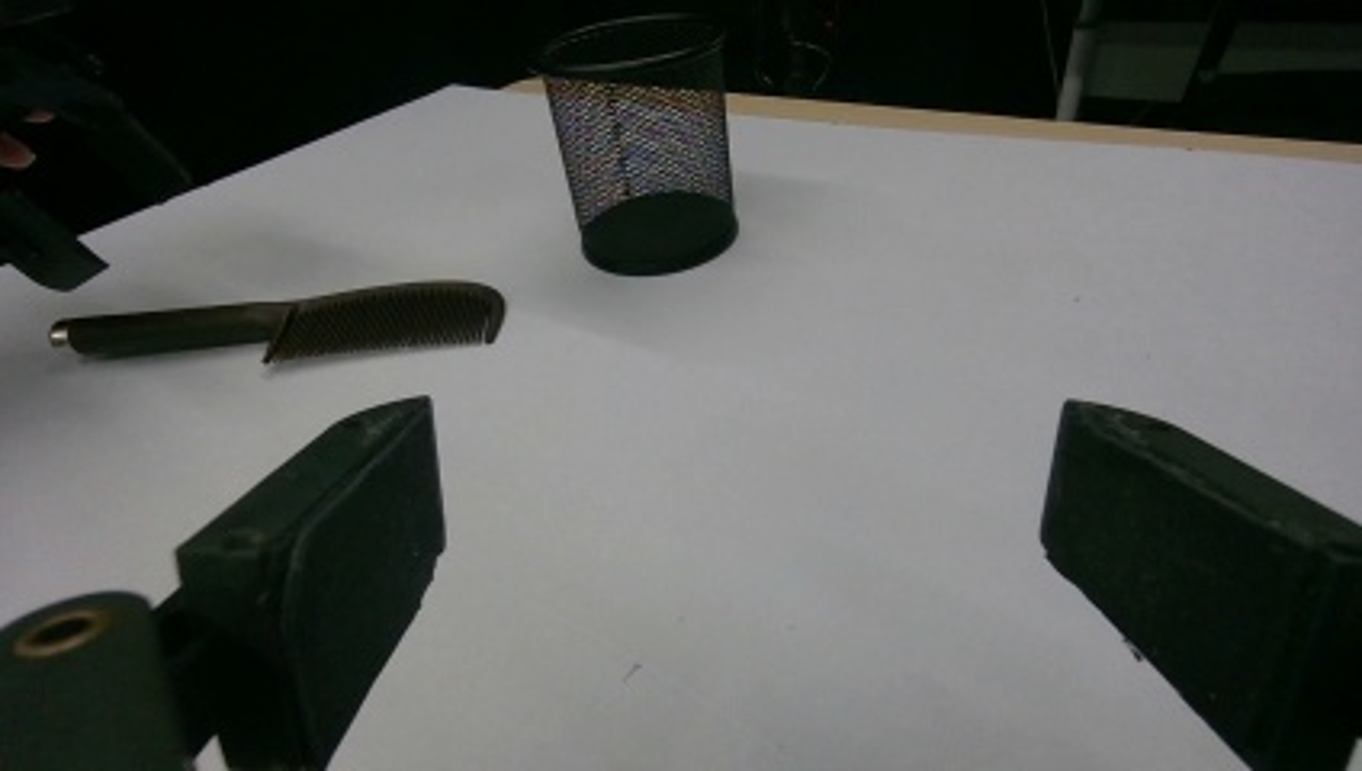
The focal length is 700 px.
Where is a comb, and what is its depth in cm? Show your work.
Pixel: (303, 326)
Endpoints: (70, 348), (501, 308)
Apparent span = sqrt((501 - 70)**2 + (348 - 308)**2) = 433 px
True span ~ 21.0 cm
Depth = focal length * true span / apparent span = 700 * 21.0 / 433 = 33.9 cm
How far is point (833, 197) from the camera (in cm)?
38.1
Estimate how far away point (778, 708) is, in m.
0.170
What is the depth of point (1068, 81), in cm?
144.4
